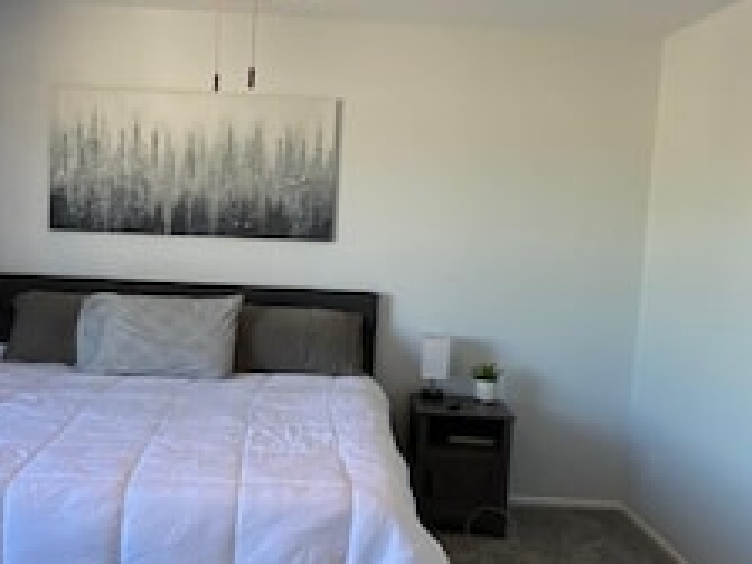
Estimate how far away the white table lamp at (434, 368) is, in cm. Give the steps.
Edges: (436, 334), (436, 395)
Actual span ≈ 29.4 cm
Apparent span = 395 - 334 = 61 px
Focal length ≈ 860 px
Depth = focal length × actual span / apparent span = 860 × 29.4 / 61 = 414.5 cm
